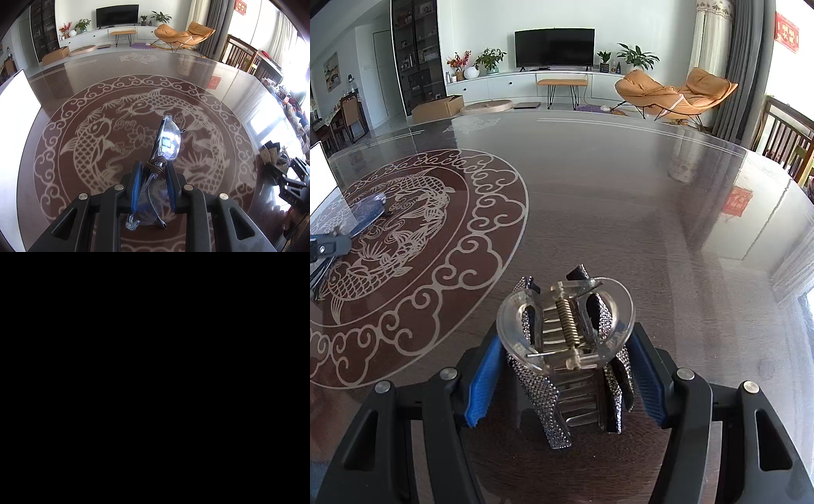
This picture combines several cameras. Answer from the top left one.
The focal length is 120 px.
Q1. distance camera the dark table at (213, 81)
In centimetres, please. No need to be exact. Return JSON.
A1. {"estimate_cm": 26}

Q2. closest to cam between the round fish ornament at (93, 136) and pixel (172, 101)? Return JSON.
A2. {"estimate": "round fish ornament at (93, 136)"}

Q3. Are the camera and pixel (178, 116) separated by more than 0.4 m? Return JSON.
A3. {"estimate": false}

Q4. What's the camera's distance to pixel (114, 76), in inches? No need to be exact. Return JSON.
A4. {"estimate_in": 9}

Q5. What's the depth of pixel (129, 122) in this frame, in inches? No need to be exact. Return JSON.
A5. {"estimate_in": 6}

